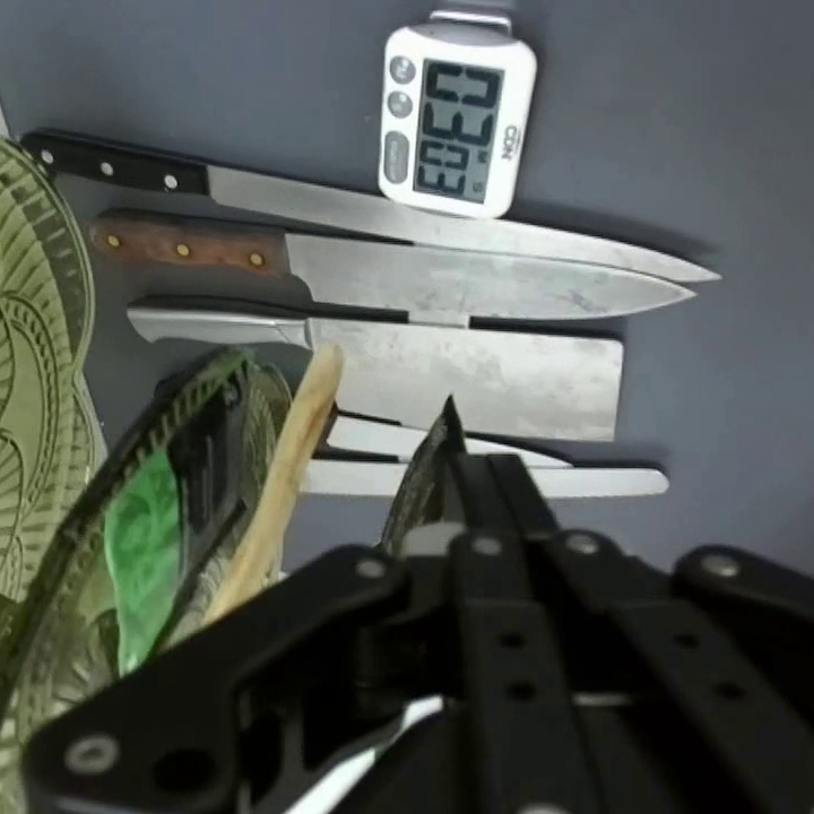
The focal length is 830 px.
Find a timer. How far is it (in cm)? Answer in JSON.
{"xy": [459, 63], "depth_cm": 33.6}
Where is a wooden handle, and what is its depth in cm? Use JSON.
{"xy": [143, 239], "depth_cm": 46.8}
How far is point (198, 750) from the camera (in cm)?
8.7
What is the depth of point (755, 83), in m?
0.333
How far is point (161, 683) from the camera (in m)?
0.094
